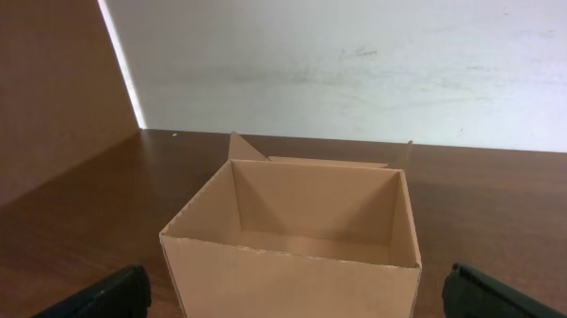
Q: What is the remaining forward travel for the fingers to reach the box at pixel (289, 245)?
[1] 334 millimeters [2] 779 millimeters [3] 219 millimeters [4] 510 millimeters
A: 3
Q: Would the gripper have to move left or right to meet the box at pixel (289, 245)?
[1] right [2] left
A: 2
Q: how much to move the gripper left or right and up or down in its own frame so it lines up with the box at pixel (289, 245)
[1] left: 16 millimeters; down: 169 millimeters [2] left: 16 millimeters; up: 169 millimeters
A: 1
